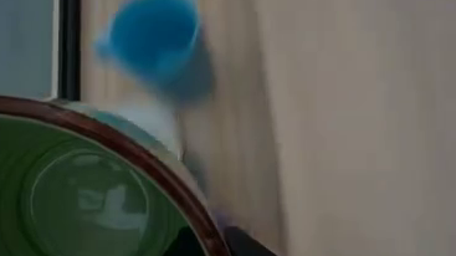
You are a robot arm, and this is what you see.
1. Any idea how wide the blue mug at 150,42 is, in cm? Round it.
Just about 10 centimeters.
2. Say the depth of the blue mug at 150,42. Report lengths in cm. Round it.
The depth is 41 centimeters.
